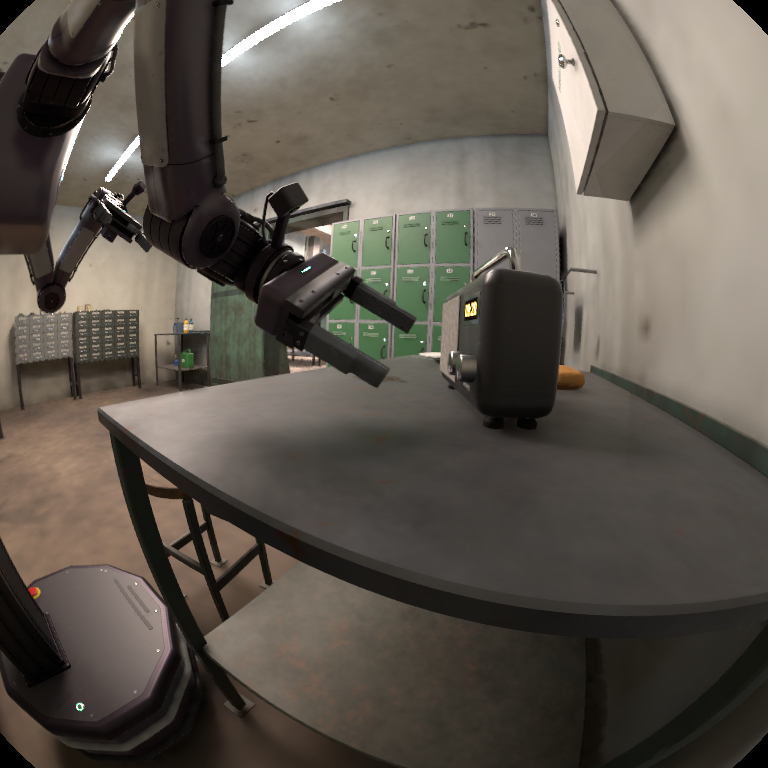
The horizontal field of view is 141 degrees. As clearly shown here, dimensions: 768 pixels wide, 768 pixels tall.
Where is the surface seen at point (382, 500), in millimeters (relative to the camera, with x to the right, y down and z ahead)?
(-1, 61, 157)

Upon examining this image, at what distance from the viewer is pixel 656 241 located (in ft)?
1.401

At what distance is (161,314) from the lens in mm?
4268

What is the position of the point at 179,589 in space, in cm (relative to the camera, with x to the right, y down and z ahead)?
(-31.2, 31.3, 33.2)

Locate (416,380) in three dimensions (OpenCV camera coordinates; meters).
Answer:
(0.060, -0.006, 0.575)

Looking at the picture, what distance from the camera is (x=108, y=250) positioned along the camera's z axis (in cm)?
312.7

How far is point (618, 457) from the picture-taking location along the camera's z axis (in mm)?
205

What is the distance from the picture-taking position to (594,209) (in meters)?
0.910

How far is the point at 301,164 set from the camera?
2873 mm

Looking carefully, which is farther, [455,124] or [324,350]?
[455,124]

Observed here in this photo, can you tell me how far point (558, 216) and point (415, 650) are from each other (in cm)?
284.0

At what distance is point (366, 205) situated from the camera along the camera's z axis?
276.5cm

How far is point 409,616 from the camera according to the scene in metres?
0.497

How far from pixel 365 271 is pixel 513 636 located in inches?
95.44

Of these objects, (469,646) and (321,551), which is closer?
(321,551)

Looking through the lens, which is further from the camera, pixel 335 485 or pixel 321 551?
pixel 335 485

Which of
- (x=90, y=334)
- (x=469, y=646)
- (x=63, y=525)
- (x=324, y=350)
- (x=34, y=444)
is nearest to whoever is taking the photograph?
(x=324, y=350)

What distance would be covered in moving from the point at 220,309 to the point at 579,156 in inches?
168.09

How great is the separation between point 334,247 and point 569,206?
1.857 meters

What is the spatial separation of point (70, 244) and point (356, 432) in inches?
34.68

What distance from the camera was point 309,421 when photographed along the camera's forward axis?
29.2 cm

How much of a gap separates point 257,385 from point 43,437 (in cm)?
307.7

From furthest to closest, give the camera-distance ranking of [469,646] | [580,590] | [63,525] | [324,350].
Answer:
[63,525] > [469,646] > [324,350] > [580,590]
